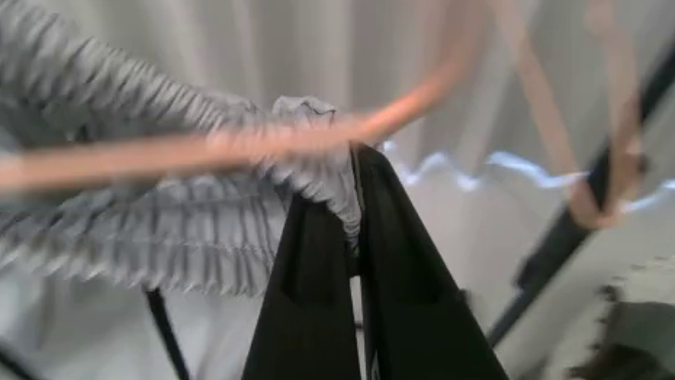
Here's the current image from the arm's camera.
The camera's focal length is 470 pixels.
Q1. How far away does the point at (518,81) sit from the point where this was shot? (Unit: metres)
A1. 1.109 metres.

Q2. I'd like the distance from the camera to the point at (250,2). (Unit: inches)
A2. 41.6 inches.

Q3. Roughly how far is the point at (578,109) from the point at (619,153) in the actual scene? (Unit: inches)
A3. 30.9 inches.

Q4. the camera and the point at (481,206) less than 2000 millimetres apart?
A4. Yes.

